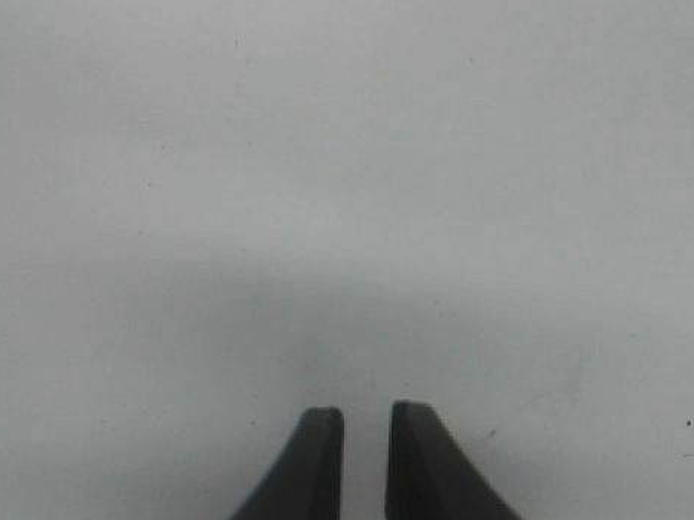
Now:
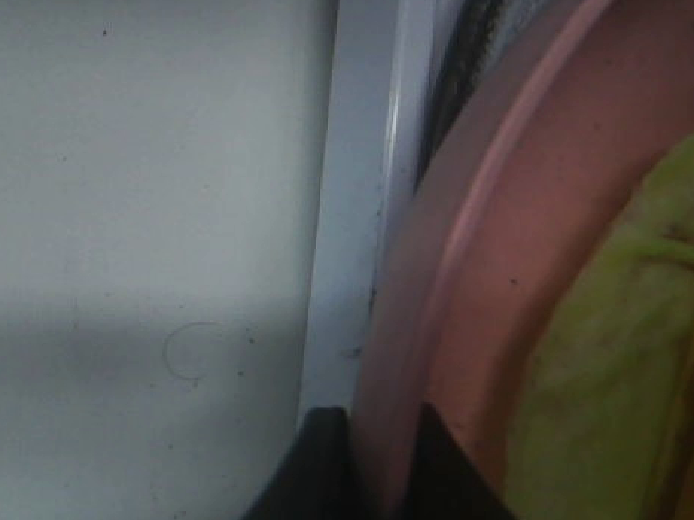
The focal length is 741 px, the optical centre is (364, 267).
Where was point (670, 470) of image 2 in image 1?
out of view
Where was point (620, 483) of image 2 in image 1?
out of view
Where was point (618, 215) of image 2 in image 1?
out of view
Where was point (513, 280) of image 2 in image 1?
out of view
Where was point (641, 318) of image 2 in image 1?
out of view
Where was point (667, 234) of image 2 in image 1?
out of view
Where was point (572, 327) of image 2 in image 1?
out of view
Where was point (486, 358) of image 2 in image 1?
out of view
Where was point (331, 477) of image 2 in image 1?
on the gripper
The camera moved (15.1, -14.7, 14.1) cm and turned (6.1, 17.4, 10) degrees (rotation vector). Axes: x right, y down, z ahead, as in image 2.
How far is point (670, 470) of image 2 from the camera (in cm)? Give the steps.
In image 1: out of view, so can't triangulate
Depth by eye ≈ 13.0 cm
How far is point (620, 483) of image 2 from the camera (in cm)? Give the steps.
In image 1: out of view, so can't triangulate
Depth by eye ≈ 12.9 cm
